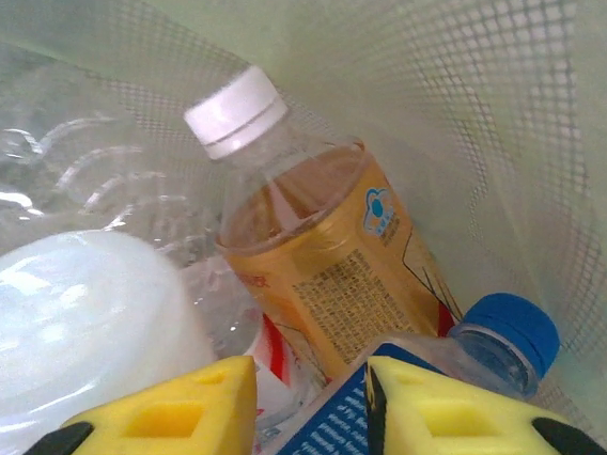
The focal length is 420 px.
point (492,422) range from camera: 6.5cm
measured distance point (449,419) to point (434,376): 0.9cm
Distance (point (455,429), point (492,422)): 0.9cm
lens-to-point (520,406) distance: 6.8cm
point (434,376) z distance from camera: 7.9cm
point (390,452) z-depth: 7.0cm
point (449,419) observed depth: 7.1cm
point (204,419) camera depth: 6.6cm
